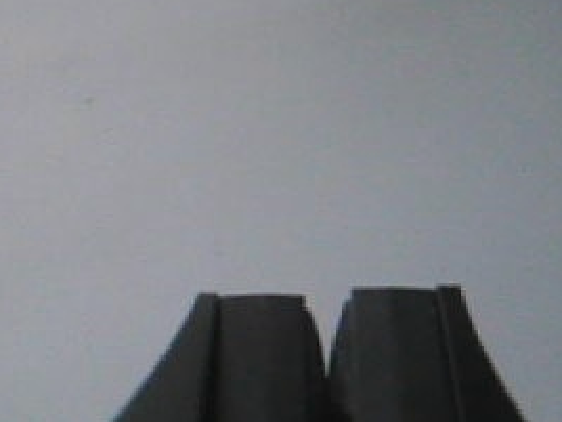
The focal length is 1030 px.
farther of pixel (x=107, y=376) and pixel (x=57, y=183) ... pixel (x=57, y=183)
farther from viewpoint pixel (x=370, y=135) vs pixel (x=28, y=49) ... pixel (x=28, y=49)
camera depth of pixel (x=74, y=114) (centimeters) ... 236
pixel (x=34, y=200) camera range (centimeters) ... 205
camera-to-pixel (x=556, y=139) distance (centimeters) ... 192
est. distance pixel (x=107, y=376) to pixel (x=34, y=200) (centimeters) ... 60
